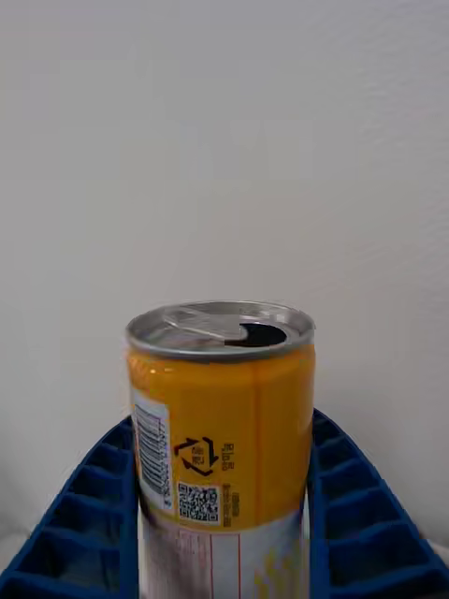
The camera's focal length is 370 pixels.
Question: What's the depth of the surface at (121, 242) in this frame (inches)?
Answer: Around 9.4 in.

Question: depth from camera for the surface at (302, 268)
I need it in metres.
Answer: About 0.187 m.

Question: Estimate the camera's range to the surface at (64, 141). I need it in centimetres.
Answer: I'd say 22.8 cm.

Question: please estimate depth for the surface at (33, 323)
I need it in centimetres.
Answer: The surface at (33, 323) sits about 33.0 cm away.

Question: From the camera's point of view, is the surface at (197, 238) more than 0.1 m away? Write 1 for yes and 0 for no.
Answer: 1

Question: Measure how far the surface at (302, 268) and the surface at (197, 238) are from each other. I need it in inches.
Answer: approx 2.5 in

